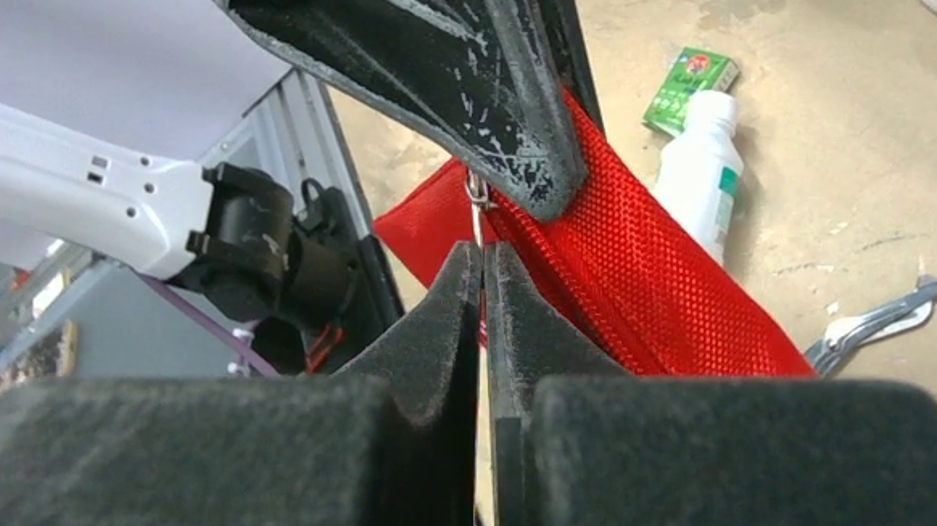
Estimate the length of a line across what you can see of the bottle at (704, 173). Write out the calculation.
Physical span ≈ 4.2 cm
Edge pixels: (660, 164), (737, 181)
Apparent span = √((737 - 660)² + (181 - 164)²) = 79 px
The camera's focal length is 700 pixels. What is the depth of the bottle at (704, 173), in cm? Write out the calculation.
Depth = focal length × physical span / apparent span = 700 × 4.2 / 79 = 37.2 cm
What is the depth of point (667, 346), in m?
0.136
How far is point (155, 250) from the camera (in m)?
0.408
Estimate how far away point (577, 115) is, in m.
0.127
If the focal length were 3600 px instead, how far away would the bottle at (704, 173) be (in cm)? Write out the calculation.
Depth = focal length × physical span / apparent span = 3600 × 4.2 / 79 = 191.4 cm
